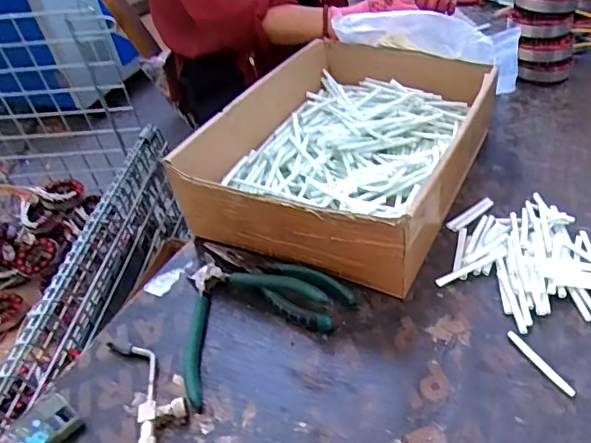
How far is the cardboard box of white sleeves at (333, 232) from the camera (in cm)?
57.0
